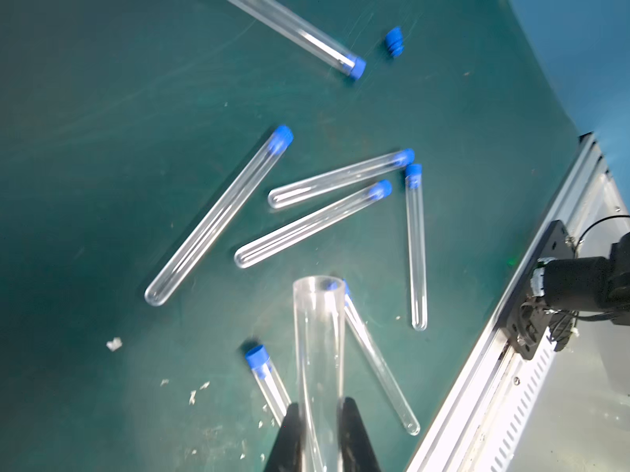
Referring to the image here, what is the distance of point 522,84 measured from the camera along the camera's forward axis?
0.386 metres

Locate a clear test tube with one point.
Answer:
(319, 327)

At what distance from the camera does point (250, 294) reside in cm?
20.4

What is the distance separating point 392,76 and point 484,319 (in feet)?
0.919

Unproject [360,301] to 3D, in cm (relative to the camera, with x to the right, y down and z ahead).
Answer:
(4.2, 5.8, 24.2)

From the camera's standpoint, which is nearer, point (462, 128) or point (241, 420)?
point (241, 420)

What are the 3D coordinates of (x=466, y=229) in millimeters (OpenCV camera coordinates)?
(179, -7, 310)

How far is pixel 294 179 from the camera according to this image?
22.8cm

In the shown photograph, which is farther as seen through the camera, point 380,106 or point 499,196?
point 499,196

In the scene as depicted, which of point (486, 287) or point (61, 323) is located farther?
point (486, 287)

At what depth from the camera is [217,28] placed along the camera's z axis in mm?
216

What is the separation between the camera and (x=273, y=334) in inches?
8.18

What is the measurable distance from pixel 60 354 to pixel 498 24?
57.1 cm

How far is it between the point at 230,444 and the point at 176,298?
10.7 cm

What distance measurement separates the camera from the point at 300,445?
7.2cm

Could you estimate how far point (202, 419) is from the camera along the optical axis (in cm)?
18.2

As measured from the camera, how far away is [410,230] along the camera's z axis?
0.902 ft

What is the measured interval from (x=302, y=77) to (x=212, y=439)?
280 millimetres
